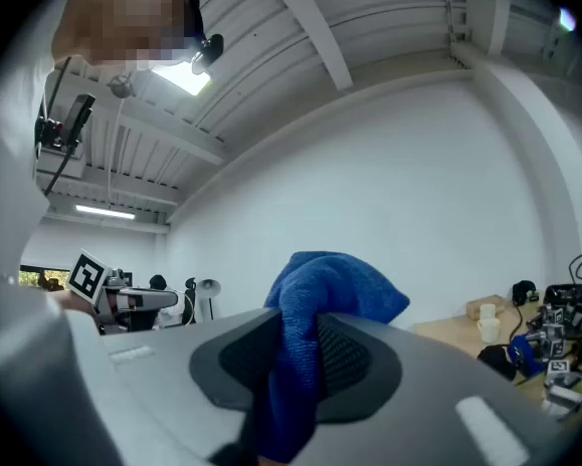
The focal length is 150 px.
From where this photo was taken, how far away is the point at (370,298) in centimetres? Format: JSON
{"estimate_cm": 10.7}
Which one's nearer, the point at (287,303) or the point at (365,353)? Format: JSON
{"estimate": "point at (365,353)"}
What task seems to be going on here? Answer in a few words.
Picking up a blue cloth
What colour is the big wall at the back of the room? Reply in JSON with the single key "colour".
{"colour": "white"}
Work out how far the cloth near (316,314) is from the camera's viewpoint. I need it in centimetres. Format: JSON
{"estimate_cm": 9.5}
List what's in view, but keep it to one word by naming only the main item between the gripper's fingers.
Cloth
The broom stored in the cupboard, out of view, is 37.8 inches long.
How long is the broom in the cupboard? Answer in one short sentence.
The broom is 37.8 inches long.
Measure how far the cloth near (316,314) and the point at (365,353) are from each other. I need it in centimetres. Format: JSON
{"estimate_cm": 4.8}
